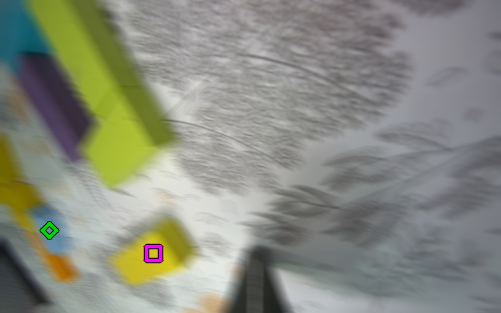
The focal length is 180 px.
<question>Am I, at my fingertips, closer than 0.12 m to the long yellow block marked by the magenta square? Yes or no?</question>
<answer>Yes.</answer>
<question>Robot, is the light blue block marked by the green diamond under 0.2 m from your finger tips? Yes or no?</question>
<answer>No.</answer>
